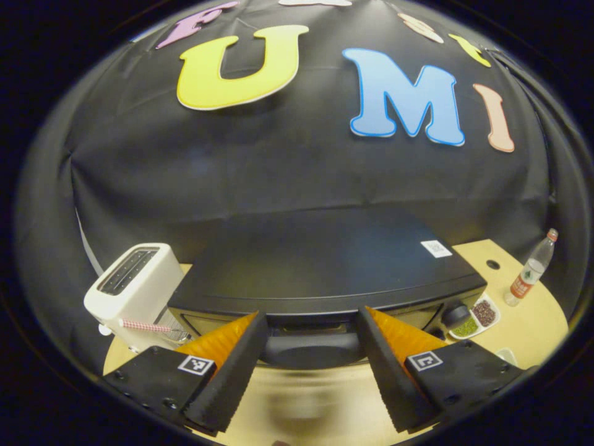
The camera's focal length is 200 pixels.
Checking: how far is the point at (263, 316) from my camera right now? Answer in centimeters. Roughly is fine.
I'd say 14 centimeters.
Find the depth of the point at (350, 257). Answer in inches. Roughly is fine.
8 inches or so.
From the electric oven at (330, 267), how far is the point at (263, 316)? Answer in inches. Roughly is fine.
Around 4 inches.
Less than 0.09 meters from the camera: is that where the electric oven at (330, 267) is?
nope
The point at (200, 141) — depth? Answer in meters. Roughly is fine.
0.38 meters or so.
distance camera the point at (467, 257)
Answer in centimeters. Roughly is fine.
That's 43 centimeters.
